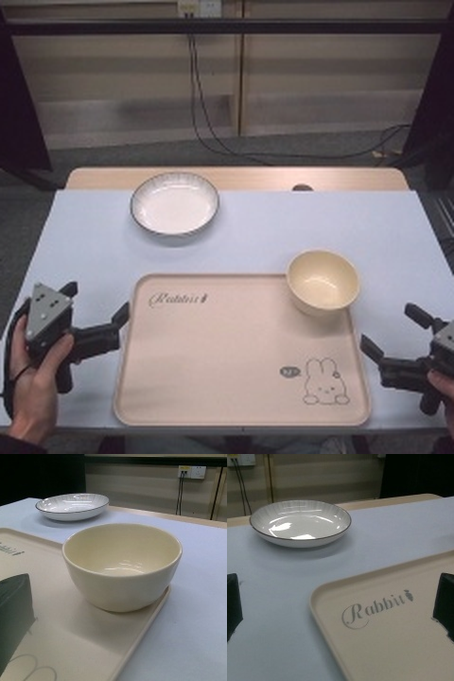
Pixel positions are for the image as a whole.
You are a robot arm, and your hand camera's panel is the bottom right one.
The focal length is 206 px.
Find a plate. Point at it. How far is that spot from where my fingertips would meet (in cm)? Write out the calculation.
Where the fingertips would meet: pixel (333, 581), depth ≈ 11.4 cm
Plate: pixel (301, 522), depth ≈ 41.2 cm
Ahead = object depth − fingertip depth = 41.2 − 11.4 = 29.8 cm
Right of the fingertips ≈ -3.9 cm
Down from the fingertips ≈ -9.8 cm
Total distance = √(ahead² + right² + down²) = √(29.8² + (-3.9)² + (-9.8)²) = 31.6 cm
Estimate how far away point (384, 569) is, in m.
0.282
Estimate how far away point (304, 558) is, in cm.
32.2
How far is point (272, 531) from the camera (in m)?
0.378
